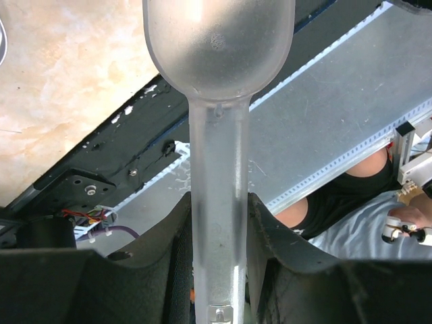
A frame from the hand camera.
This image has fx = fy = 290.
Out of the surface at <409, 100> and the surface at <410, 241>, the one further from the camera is the surface at <410, 241>.
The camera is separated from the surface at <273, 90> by 35.8 cm.
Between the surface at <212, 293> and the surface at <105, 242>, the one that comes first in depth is the surface at <212, 293>.
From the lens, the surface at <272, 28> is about 9.2 cm away.
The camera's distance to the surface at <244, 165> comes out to 11.8 cm.
